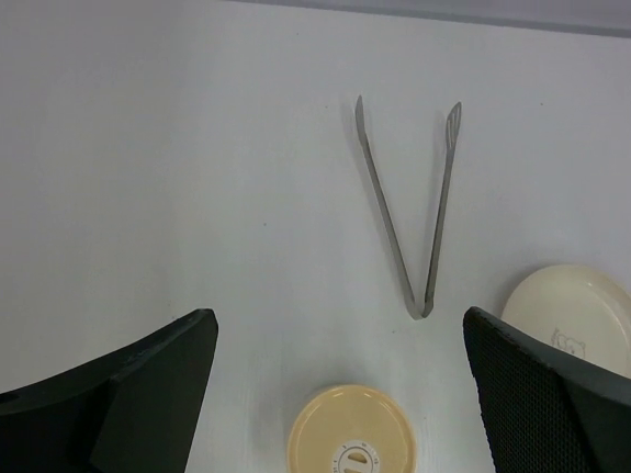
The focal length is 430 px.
Q1. Give the along-axis distance from the fingertip plane to the tan lid @ x=351, y=452. Report lengths in metres. Return JSON.
A1. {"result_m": 0.033}

Q2. Lateral shift needed to align the end effector with the tan lid @ x=351, y=452 in metres? Return JSON. Use signs: + is right.
A2. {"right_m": 0.014}

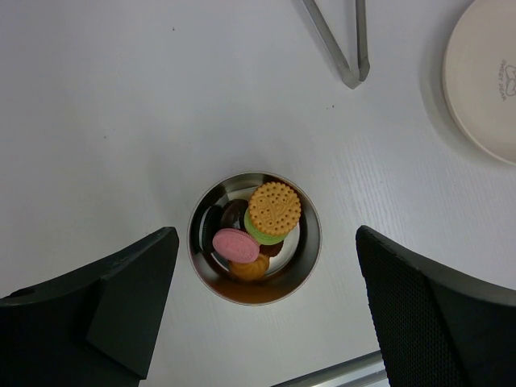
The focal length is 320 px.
Q3. Give the along-axis distance from the fingertip plane to the food @ x=275, y=205. Report lengths in metres. Return JSON.
A3. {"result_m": 0.085}

Q4. Lateral shift needed to align the end effector with the food @ x=275, y=205 in metres? Return JSON. Positive means right.
A4. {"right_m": 0.009}

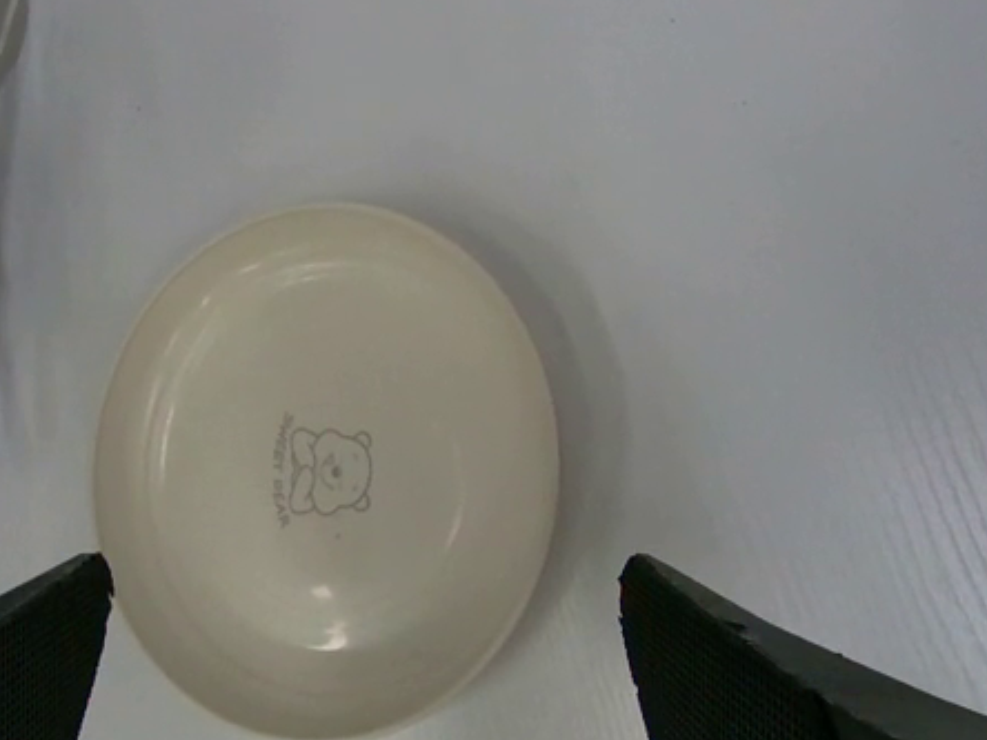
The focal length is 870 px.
Q5. Give the along-axis distance from the fingertip plane to the plate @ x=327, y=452. Report lengths in metres. Return JSON.
A5. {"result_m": 0.134}

Q6. Lateral shift needed to align the end effector with the plate in metres? Return JSON. Count right as positive.
A6. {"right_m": -0.016}

